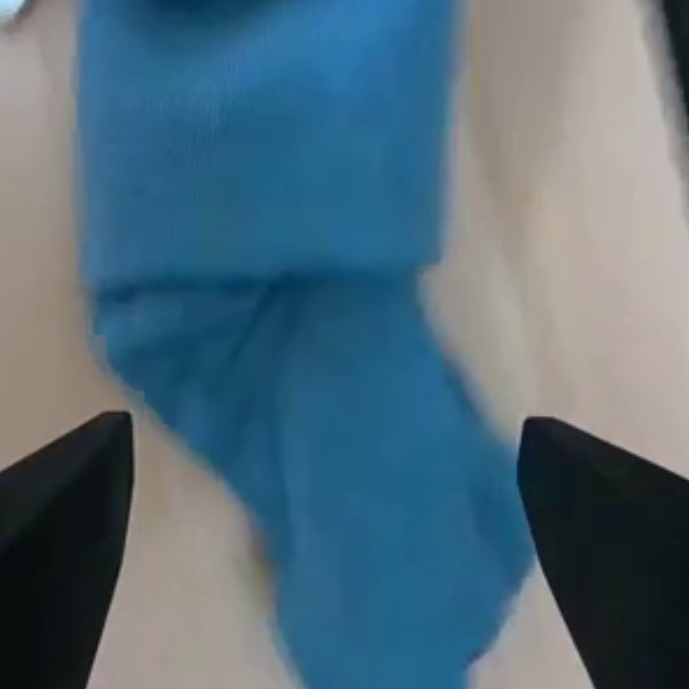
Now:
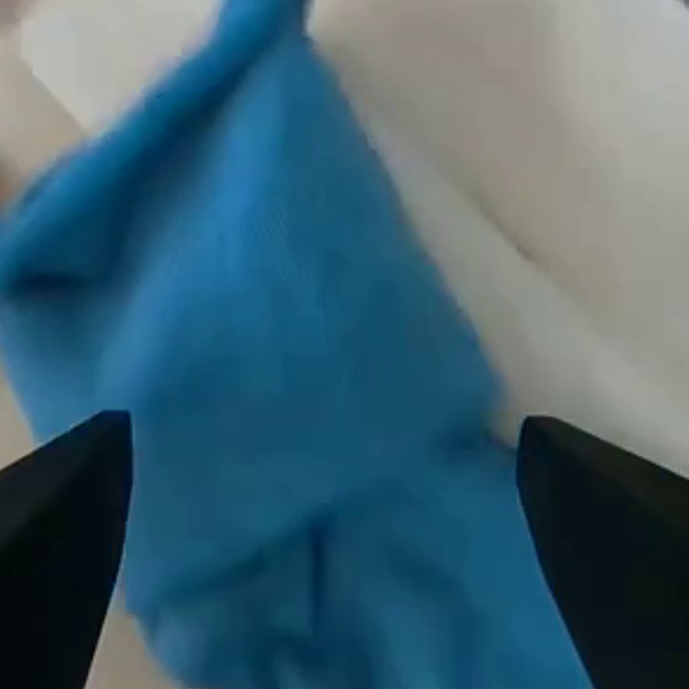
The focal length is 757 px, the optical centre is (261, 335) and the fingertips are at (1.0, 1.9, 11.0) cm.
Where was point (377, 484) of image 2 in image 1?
[329, 275]
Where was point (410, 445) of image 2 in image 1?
[364, 262]
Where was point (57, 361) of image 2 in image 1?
[136, 58]
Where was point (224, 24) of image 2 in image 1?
out of view
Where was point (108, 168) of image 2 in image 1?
out of view
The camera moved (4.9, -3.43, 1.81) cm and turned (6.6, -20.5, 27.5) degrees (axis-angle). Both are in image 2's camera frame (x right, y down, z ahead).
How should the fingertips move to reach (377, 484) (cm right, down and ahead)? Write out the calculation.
Match in image 1: (329, 275)
Lens distortion: small
Corrected for the turn = (329, 275) rotated by (-6.6, 20.5, -27.5) degrees = (593, 263)
Parallax in y = 263 − 484 = -221 px
Pixels from centre = 263 − 335 = -72 px
Depth = (focal length × move down − pixels from centre × move ahead) ÷ parallax = (757 × (-3.43) − (-72) × 1.81) ÷ (-221) = (-2596.51 − (-130.32)) ÷ (-221) = -2466.19 ÷ (-221) = 11.2 cm
Right of the camera = (x − centre x) × depth ÷ focal length = (377 − 261) × 11.2 ÷ 757 = 1.7 cm
Down from the camera = (y − centre y) × depth ÷ focal length = (484 − 335) × 11.2 ÷ 757 = 2.2 cm
From the fingertips = (right, down, depth) − fingertips = (1.7, 2.2, 11.2) − (1.0, 1.9, 11.0) = (0.7, 0.3, 0.2) cm
Is that point where the fingertips would close? yes
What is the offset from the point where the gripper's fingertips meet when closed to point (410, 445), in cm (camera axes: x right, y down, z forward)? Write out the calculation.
Match in image 1: (364, 262)
Lens distortion: small
Corrected for the turn = (364, 262) rotated by (-6.6, 20.5, -27.5) degrees = (623, 231)
Parallax in y = 231 − 445 = -214 px
Pixels from centre = 231 − 335 = -104 px
Depth = (focal length × move down − pixels from centre × move ahead) ÷ parallax = (757 × (-3.43) − (-104) × 1.81) ÷ (-214) = (-2596.51 − (-188.24)) ÷ (-214) = -2408.27 ÷ (-214) = 11.3 cm
Right of the camera = (x − centre x) × depth ÷ focal length = (410 − 261) × 11.3 ÷ 757 = 2.2 cm
Down from the camera = (y − centre y) × depth ÷ focal length = (445 − 335) × 11.3 ÷ 757 = 1.6 cm
From the fingertips = (right, down, depth) − fingertips = (2.2, 1.6, 11.3) − (1.0, 1.9, 11.0) = (1.2, -0.3, 0.3) cm
Is that point where the fingertips would close? yes
